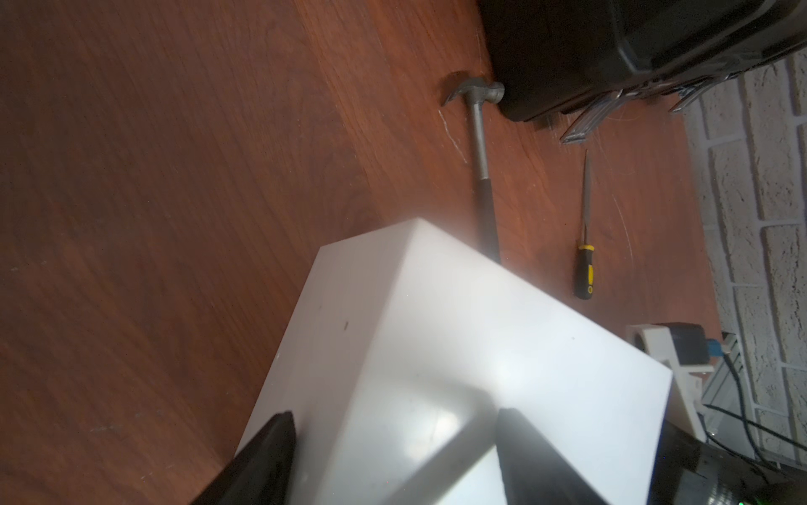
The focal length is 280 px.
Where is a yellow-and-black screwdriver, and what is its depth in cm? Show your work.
Location: (584, 269)
Endpoints: (582, 298), (589, 158)
Span in pixels = sqrt((589 - 582)^2 + (298 - 158)^2) = 140 px
Actual span ≈ 15.9 cm
Distance = focal length * actual span / span in pixels = 280 * 15.9 / 140 = 31.8 cm
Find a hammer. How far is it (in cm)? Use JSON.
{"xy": [480, 93], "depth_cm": 25.8}
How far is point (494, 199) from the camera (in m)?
0.284
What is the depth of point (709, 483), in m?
0.204
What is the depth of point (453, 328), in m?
0.093
